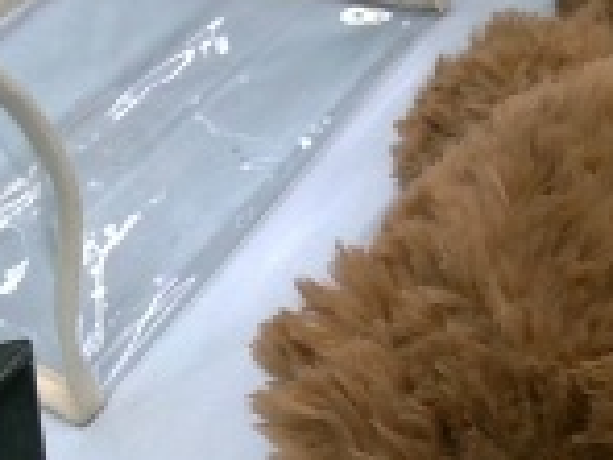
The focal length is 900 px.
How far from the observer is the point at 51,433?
0.911 feet

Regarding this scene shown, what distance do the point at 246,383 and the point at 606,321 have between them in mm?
170

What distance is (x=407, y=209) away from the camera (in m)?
0.17

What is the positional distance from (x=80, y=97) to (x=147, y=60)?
0.113 ft

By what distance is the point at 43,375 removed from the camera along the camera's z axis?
29.1 cm

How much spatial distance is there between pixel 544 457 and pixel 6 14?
1.361 feet

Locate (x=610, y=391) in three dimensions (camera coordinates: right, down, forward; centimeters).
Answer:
(4.2, 2.2, 11.8)

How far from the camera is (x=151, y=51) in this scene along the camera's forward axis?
42.2cm

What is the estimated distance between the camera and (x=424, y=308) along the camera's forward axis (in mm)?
148

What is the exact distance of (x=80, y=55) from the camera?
0.43 metres

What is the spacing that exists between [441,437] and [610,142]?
0.175ft

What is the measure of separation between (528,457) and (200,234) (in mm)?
215

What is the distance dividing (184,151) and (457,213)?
0.23 metres

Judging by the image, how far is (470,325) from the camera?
0.14 meters

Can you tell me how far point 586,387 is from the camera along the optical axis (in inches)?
4.71

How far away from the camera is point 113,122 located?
1.276ft

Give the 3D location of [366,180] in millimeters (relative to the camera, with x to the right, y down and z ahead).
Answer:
(23, -18, 334)

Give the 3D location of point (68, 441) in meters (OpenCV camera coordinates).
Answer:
(-0.071, 0.064, 0.274)
